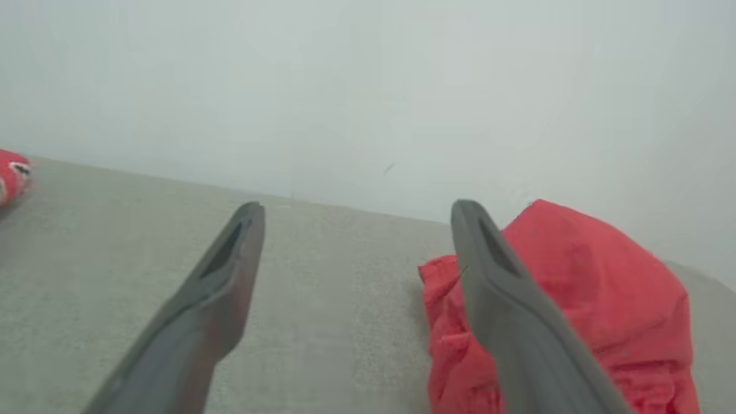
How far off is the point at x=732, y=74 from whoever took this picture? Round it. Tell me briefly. Approximately 71 centimeters.
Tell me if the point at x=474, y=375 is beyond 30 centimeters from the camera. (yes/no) no
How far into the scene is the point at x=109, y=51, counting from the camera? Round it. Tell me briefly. Depth: 53 centimeters.
